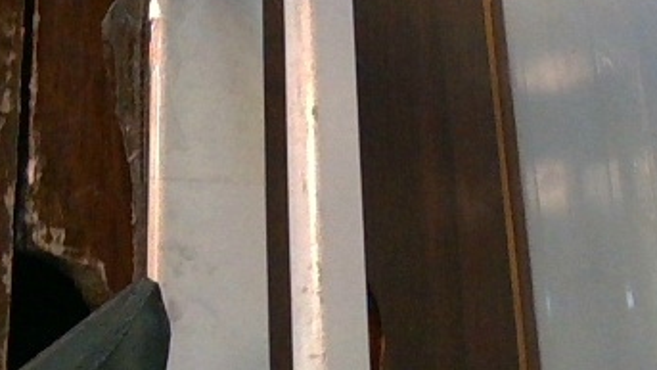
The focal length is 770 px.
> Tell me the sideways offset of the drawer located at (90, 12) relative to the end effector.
6.3 cm left
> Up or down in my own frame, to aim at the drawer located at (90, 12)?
up
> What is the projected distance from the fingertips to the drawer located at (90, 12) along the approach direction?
5.2 cm
